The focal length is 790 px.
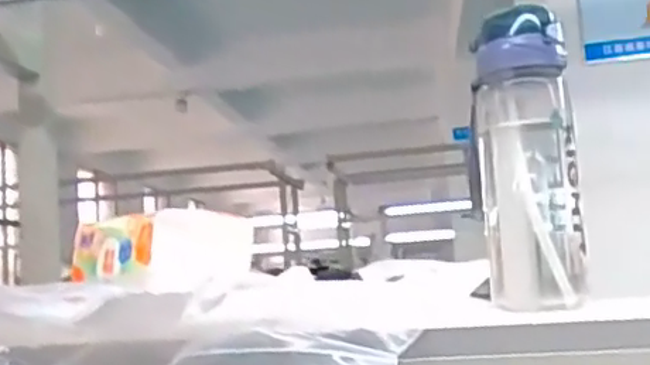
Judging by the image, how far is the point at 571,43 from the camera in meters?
1.922

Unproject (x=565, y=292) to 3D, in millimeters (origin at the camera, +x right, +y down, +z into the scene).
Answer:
(179, 82, 591)

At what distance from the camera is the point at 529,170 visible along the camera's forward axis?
614mm

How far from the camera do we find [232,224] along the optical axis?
0.609 metres

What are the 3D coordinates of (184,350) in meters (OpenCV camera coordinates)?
(-0.086, 0.103, 0.480)

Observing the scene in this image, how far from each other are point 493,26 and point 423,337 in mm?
276

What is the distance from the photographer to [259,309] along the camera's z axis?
52.5 cm

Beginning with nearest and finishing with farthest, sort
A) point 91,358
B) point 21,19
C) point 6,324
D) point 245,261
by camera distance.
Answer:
point 91,358, point 6,324, point 245,261, point 21,19

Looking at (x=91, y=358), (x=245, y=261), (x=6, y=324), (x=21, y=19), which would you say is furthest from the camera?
(x=21, y=19)

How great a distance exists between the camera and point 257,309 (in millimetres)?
523

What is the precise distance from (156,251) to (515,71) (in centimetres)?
31.4

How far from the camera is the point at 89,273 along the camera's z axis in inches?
24.12

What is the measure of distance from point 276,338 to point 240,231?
0.555ft

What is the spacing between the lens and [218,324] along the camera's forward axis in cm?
49.8

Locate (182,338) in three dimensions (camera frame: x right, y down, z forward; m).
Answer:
(-0.087, 0.096, 0.483)

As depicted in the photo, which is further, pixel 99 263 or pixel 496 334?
pixel 99 263

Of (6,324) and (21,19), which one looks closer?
(6,324)

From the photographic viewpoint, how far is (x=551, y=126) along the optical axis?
1.968 ft

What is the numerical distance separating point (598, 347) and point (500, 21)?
0.870ft

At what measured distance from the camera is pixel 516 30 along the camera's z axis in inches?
24.40

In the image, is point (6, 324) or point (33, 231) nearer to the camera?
point (6, 324)

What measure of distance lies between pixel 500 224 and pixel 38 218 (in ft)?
1.874

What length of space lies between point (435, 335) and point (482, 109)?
0.726ft
